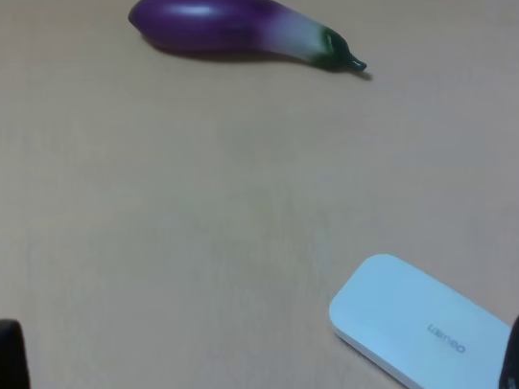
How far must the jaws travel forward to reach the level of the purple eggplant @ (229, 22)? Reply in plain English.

In the pointing direction, the distance still to close between the jaws and the purple eggplant @ (229, 22) is 41.3 centimetres.

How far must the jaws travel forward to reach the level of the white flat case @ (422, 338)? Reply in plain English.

In the pointing direction, the distance still to close between the jaws and the white flat case @ (422, 338) is 17.3 centimetres.

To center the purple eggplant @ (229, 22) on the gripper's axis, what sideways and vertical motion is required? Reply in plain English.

Before approaching the purple eggplant @ (229, 22), the arm must first move 1.4 centimetres left and 3.3 centimetres up.

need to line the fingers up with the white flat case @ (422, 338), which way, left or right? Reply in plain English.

To line up with the white flat case @ (422, 338), the gripper must shift right.

